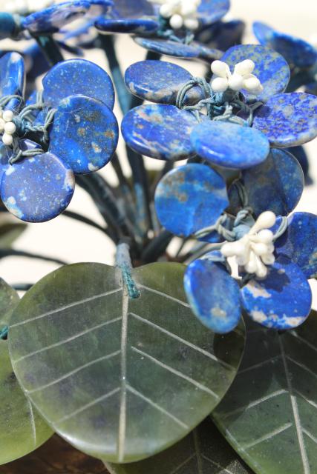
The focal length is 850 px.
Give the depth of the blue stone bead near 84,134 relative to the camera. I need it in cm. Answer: 17.4
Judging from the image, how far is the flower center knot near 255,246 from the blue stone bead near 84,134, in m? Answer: 0.043
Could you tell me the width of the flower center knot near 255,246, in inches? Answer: 0.4
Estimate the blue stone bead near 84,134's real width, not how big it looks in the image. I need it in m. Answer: 0.014
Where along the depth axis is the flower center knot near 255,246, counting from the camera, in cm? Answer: 16.1
